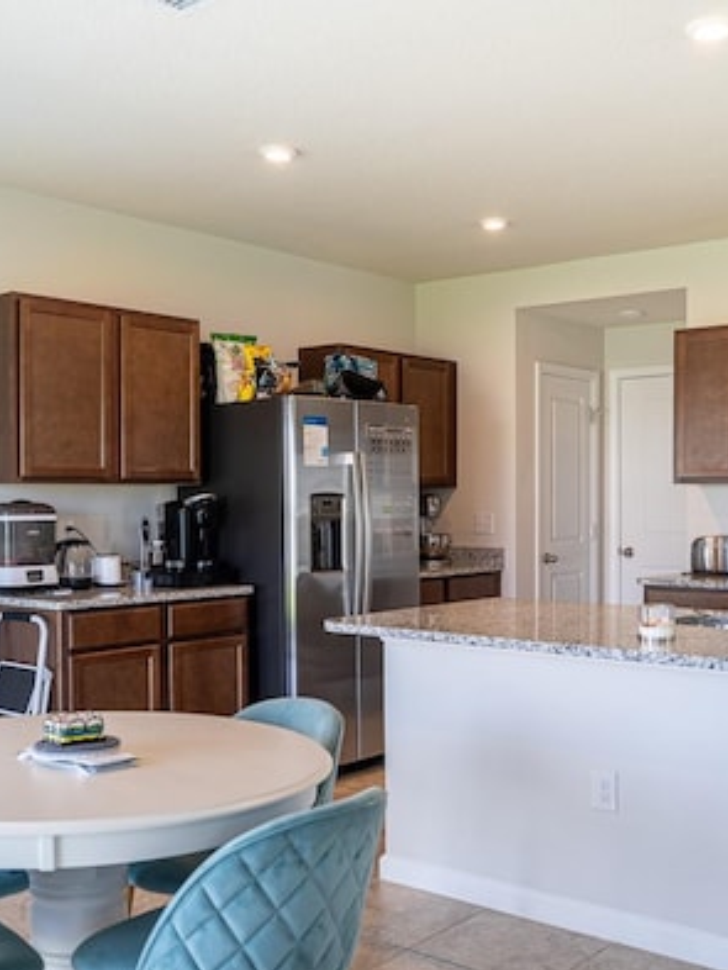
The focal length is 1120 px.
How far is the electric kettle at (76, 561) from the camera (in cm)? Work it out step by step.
Edges: (73, 525), (73, 588)
True size ≈ 27.1 cm
Size in the image = 588 − 525 = 63 px
Distance from the camera = focal length × true size / size in the image = 1120 × 27.1 / 63 = 481.8 cm
